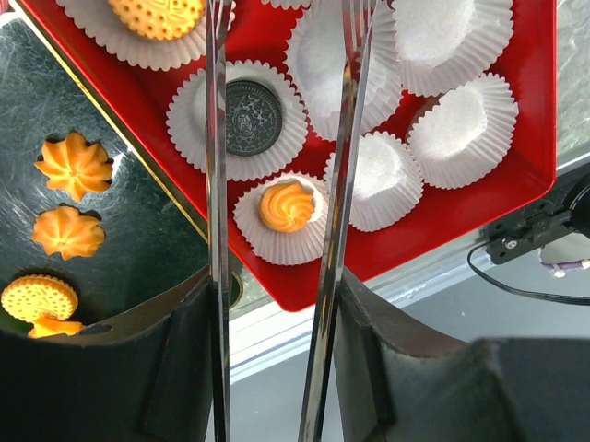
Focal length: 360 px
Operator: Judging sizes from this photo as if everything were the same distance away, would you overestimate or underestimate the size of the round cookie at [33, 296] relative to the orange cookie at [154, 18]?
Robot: underestimate
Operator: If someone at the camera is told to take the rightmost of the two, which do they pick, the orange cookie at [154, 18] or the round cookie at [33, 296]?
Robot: the orange cookie
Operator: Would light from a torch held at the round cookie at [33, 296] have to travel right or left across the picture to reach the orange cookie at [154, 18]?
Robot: right
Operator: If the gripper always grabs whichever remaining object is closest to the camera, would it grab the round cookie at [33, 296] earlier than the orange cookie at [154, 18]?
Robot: no
